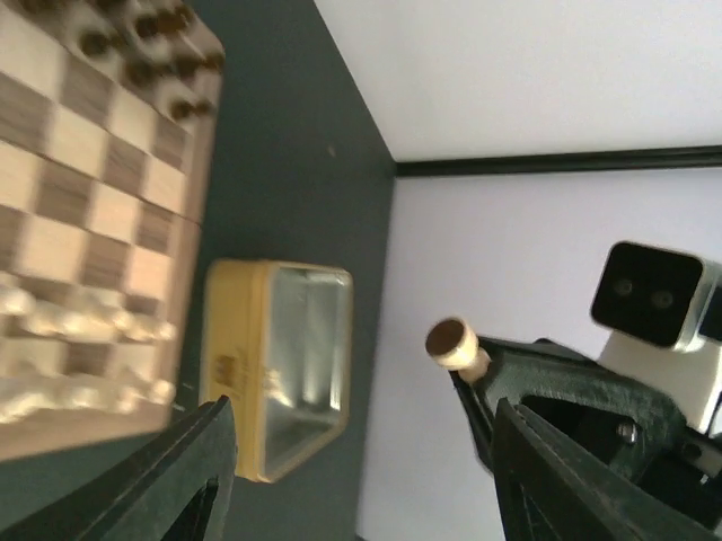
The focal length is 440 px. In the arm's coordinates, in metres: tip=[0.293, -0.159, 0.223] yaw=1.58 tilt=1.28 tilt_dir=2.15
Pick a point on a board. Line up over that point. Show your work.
Board: pixel (104, 174)
Spot straight below the gripper: left of the picture
Offset right in the picture ≈ 0.080 m
Offset up in the picture ≈ 0.101 m
Picture right, in the arm's axes = (cos(yaw), sin(yaw)) = (cos(1.58), sin(1.58)) = (-0.009, 1.000)
Picture up, in the arm's axes = (-sin(yaw), cos(yaw)) = (-1.000, -0.009)
Move = offset right × picture right + offset up × picture up = 0.080 × (-0.009, 1.000) + 0.101 × (-1.000, -0.009) = (-0.102, 0.079) m
Goal = tip + move = (0.293, -0.159) + (-0.102, 0.079) = (0.191, -0.080) m
Length of the move = √((-0.102)² + 0.079²) = 0.129 m
Already lined up (within 0.02 m)? 0.129 ≥ 0.02, so no
